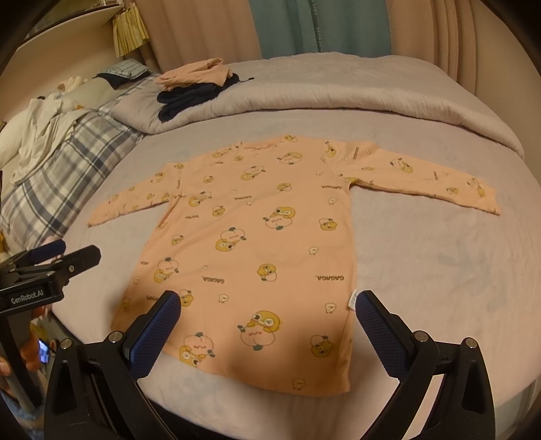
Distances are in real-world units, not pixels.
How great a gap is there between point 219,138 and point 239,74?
1.685 ft

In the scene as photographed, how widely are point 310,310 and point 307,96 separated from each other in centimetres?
54.7

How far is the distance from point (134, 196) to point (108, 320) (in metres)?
0.316

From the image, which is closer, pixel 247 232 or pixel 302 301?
pixel 302 301

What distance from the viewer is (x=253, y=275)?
0.249m

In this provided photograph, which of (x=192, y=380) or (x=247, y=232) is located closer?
(x=192, y=380)

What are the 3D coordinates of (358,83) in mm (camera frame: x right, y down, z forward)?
(277, -459, 479)

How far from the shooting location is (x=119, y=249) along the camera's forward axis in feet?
1.128

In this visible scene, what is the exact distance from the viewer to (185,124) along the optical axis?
0.657 meters

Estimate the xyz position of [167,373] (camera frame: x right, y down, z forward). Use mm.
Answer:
(-125, 174, 190)

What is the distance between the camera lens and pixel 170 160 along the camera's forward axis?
1.685 ft

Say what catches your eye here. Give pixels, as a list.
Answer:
- side label (352,300)

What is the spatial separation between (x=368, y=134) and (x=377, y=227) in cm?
27.1

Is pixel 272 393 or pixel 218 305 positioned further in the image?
pixel 218 305

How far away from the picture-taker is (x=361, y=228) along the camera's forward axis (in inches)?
10.24

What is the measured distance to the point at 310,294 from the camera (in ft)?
0.721

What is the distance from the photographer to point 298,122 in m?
0.485

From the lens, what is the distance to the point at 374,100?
16.99 inches
